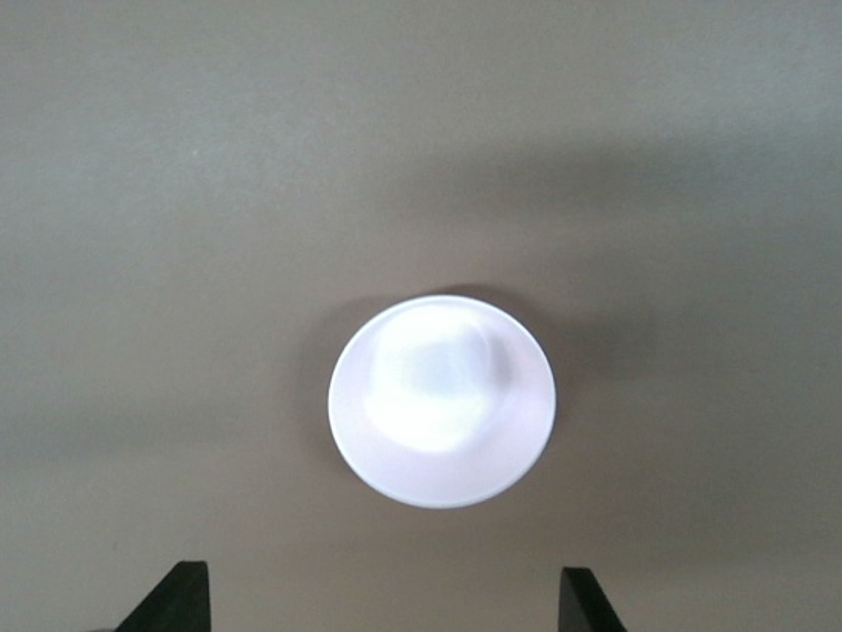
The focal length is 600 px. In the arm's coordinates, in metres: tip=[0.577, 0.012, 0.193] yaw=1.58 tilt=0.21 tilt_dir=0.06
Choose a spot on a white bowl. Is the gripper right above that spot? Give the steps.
White bowl: pixel (443, 385)
Where the gripper would land: (400, 389)
Error right in the image: about 0.025 m
Error up in the image: about 0.002 m
Image right, in the arm's axes = (cos(yaw), sin(yaw)) = (cos(1.58), sin(1.58)) = (-0.009, 1.000)
Image up, in the arm's axes = (-sin(yaw), cos(yaw)) = (-1.000, -0.009)
Move = error right * image right + error up * image up = 0.025 * (-0.009, 1.000) + 0.002 * (-1.000, -0.009) = (-0.002, 0.025) m
Goal = tip + move = (0.577, 0.012) + (-0.002, 0.025) = (0.575, 0.037) m
Distance to move = sqrt((-0.002)^2 + 0.025^2) = 0.025 m
Lined up (within 0.02 m)? 0.025 >= 0.02, so no
